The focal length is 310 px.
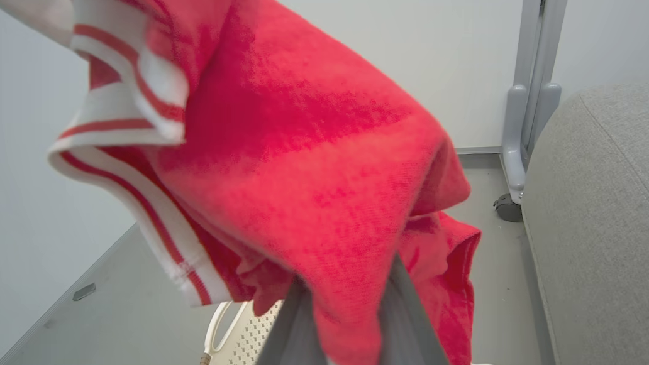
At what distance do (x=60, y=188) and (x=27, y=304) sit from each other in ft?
0.798

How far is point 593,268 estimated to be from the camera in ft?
0.897

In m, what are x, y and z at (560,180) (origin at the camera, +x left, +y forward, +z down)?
(-0.297, 0.370, -0.002)

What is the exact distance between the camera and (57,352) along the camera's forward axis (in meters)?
0.674

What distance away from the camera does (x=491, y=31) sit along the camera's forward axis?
2.035ft

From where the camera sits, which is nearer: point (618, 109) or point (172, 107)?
point (172, 107)

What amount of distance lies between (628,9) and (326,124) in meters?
0.780

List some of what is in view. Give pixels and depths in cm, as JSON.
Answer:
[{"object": "cloth", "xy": [316, 151], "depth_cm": 8.0}]

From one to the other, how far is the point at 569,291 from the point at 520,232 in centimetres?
34.7

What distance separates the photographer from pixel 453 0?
2.001 feet

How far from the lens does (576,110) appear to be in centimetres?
39.3

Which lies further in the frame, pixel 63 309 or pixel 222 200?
pixel 63 309

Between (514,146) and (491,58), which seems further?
(514,146)

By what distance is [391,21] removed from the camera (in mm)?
667

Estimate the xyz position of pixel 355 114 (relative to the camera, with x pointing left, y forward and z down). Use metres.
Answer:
(-0.008, 0.082, -0.018)

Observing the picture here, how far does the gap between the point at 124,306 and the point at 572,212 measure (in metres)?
0.892

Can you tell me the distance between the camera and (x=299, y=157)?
0.079 meters

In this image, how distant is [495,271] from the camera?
0.572 meters
